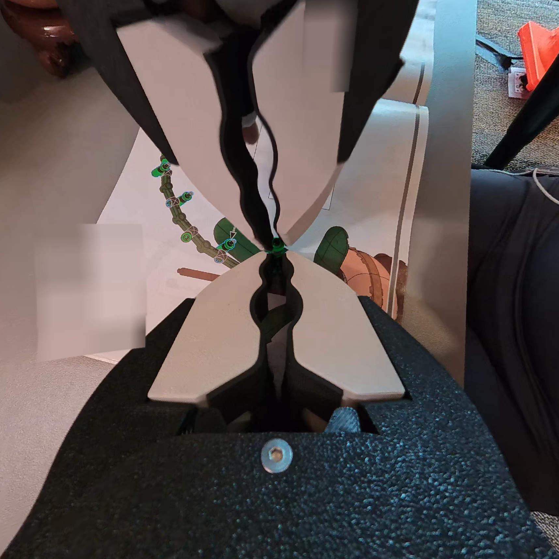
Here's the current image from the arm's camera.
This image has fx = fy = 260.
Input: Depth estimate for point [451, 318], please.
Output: 13.9 centimetres
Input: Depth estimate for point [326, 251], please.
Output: 14.8 centimetres
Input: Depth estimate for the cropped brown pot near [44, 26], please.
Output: 15.7 centimetres
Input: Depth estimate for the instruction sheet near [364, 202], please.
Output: 15.5 centimetres
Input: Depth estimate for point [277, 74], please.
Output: 7.2 centimetres
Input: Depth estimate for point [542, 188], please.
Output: 26.8 centimetres
